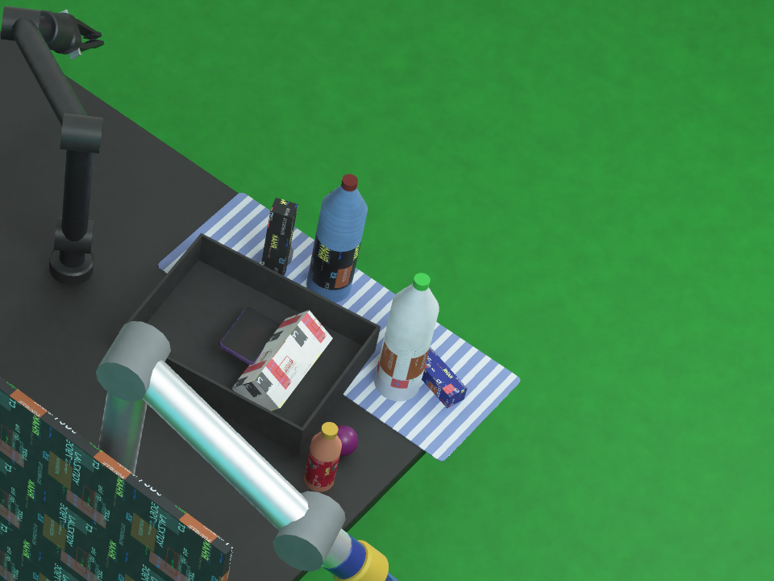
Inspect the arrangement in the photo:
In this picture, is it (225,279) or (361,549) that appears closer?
(361,549)

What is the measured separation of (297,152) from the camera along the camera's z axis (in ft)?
21.303

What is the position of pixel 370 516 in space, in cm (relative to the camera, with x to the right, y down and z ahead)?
(-3.6, 48.7, 584.8)

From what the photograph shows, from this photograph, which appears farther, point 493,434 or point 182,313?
point 493,434

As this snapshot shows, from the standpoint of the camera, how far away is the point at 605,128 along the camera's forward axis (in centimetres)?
669.5

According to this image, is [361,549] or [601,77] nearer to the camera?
[361,549]

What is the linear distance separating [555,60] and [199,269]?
5.998 feet

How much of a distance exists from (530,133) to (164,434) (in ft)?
6.316

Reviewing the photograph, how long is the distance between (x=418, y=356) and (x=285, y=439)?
11.43 inches

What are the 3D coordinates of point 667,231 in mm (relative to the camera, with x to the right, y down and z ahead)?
(676, -143, 6507)

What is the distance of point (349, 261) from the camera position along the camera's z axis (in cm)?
517.6

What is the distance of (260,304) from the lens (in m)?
5.230

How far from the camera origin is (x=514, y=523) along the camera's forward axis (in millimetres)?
5892

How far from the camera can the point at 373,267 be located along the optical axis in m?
6.298

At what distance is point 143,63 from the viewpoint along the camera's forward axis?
6.607 m

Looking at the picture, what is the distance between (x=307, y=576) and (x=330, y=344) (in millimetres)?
734

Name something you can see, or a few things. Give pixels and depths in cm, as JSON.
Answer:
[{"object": "box", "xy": [284, 361], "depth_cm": 503.6}, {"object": "bottle", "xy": [323, 458], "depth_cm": 489.6}]

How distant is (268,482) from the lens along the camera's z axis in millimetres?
4401
